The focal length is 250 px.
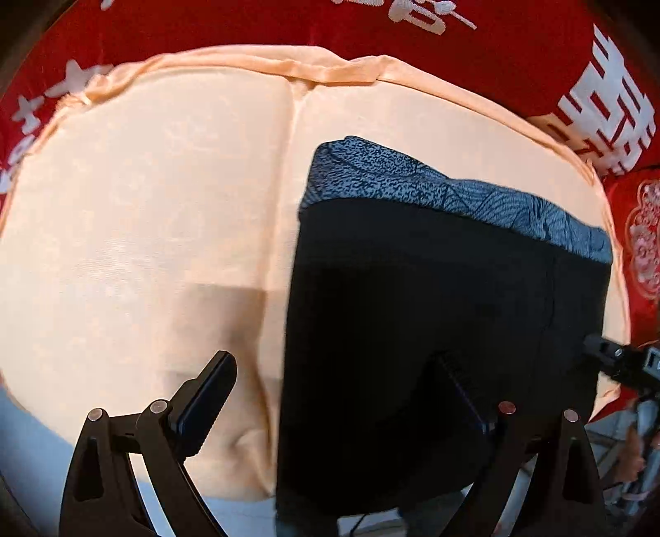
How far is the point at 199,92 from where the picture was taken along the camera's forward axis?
175 millimetres

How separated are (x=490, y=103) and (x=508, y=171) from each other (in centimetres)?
13.2

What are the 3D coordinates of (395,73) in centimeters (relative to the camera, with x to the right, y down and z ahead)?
(7.9, -25.6, 23.0)

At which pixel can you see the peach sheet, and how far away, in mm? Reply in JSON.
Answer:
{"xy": [144, 231], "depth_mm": 148}

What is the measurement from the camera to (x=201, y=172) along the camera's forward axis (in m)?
0.17

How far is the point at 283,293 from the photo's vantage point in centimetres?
17.1

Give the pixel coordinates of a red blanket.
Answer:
(288,24)

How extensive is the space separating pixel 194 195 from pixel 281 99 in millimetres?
131

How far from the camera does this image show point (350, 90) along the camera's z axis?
0.22 m

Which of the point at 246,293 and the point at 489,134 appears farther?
the point at 489,134

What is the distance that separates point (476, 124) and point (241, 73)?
0.28 metres

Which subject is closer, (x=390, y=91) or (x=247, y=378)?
(x=247, y=378)

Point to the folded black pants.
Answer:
(445, 330)

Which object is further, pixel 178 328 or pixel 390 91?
pixel 390 91

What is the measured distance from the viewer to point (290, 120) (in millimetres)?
202

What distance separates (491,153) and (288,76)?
0.803 feet

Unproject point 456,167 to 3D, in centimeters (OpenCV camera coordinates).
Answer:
(12.3, -11.2, 21.1)

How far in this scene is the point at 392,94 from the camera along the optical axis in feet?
0.73

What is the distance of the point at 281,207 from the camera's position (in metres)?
0.18

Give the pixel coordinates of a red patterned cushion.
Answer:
(644, 231)

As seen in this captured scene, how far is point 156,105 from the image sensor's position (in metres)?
0.16
